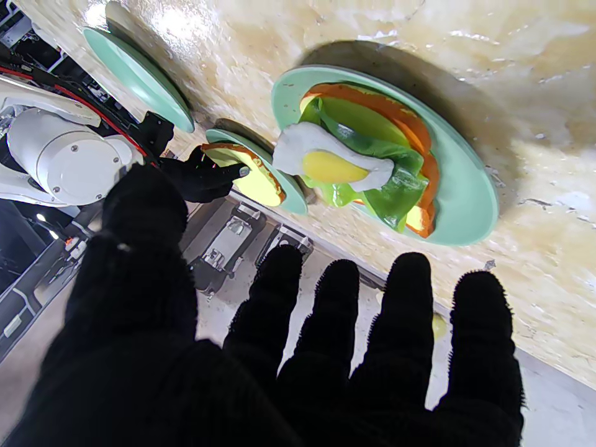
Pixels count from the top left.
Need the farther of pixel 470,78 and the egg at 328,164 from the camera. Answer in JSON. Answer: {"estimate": "egg at 328,164"}
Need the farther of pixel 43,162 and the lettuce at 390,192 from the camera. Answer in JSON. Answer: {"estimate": "pixel 43,162"}
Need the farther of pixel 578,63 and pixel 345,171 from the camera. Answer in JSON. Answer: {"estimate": "pixel 345,171"}
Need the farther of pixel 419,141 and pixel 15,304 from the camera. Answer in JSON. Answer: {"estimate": "pixel 15,304"}
